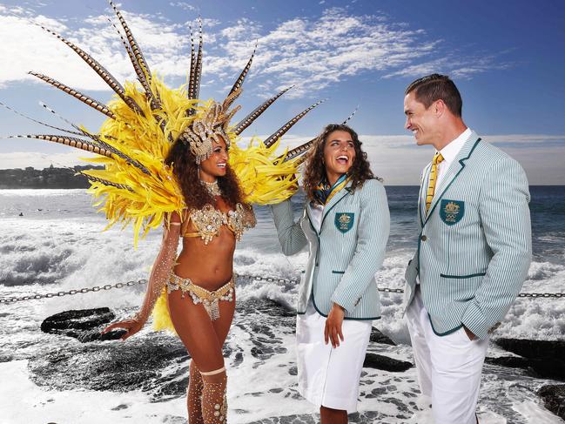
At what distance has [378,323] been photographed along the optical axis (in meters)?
9.35

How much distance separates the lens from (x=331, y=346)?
280cm

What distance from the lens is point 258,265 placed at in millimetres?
17078

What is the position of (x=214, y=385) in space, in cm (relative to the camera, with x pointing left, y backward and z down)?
(43, -285, 109)

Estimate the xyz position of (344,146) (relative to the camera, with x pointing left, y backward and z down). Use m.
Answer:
(-0.39, -2.85, -0.41)

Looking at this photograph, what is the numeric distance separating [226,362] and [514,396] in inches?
134

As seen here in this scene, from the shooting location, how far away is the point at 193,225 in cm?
292

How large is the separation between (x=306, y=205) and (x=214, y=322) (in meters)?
0.99

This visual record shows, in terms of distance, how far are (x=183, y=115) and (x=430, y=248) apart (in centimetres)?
180

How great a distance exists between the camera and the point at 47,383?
5414 millimetres

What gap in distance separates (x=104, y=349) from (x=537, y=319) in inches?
334

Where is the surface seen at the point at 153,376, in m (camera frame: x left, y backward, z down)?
(1.55, -5.45, 1.98)

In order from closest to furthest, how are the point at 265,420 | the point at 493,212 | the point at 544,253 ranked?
the point at 493,212 → the point at 265,420 → the point at 544,253

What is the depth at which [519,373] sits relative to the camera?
5.47m

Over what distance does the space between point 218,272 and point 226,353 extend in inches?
149

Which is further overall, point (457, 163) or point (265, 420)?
point (265, 420)

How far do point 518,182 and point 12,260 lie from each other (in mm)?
17576

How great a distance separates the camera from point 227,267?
3041mm

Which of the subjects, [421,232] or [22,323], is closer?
[421,232]

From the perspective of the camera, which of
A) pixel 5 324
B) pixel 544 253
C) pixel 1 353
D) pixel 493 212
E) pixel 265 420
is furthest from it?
pixel 544 253

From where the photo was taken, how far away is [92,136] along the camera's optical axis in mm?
2775

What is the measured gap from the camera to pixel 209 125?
2965 mm

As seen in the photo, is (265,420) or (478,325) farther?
(265,420)
